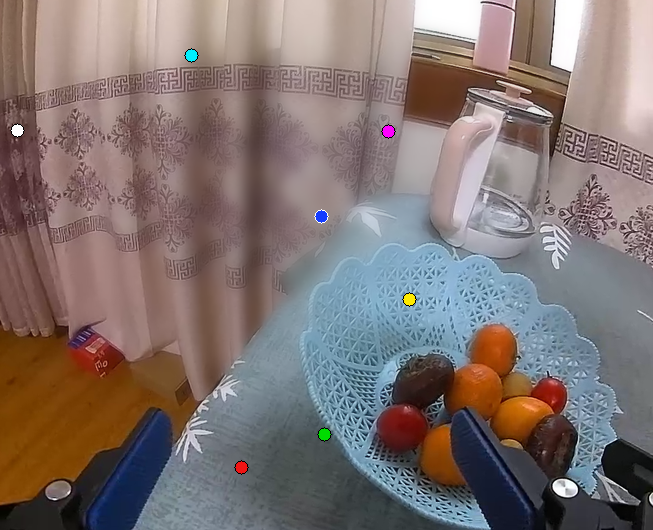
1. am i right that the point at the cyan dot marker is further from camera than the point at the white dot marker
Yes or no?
No
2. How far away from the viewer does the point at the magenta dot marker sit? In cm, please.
62 centimeters
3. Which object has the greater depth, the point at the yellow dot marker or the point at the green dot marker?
The point at the yellow dot marker
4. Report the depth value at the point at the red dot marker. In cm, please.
18 centimeters
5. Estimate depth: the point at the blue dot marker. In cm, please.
68 centimeters
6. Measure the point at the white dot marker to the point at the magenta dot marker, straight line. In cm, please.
109 centimeters
